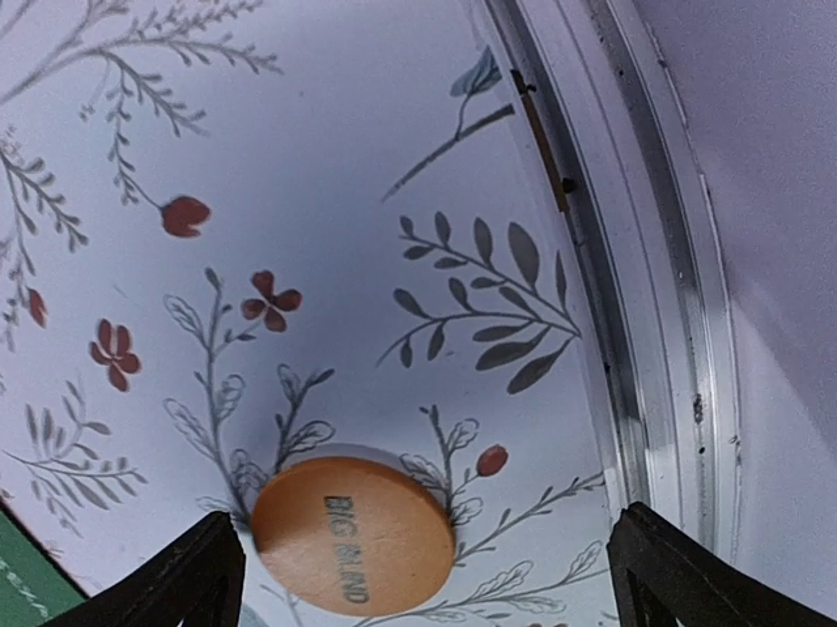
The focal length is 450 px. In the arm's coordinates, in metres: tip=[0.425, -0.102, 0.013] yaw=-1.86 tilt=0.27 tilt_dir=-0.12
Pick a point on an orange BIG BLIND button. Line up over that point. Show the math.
Orange BIG BLIND button: at (349, 534)
Going straight down, the gripper lands at: (426, 538)
Gap right in the picture ≈ -0.018 m
Gap up in the picture ≈ 0.002 m
Picture right, in the arm's axes = (cos(yaw), sin(yaw)) = (cos(-1.86), sin(-1.86)) = (-0.285, -0.958)
Picture up, in the arm's axes = (-sin(yaw), cos(yaw)) = (0.958, -0.285)
Move = gap right × picture right + gap up × picture up = -0.018 × (-0.285, -0.958) + 0.002 × (0.958, -0.285) = (0.007, 0.017) m
Goal = tip + move = (0.425, -0.102) + (0.007, 0.017) = (0.432, -0.085) m
Length of the move = √(0.007² + 0.017²) = 0.018 m
Lined up before moving (within 0.02 m)? 0.018 < 0.02, so yes
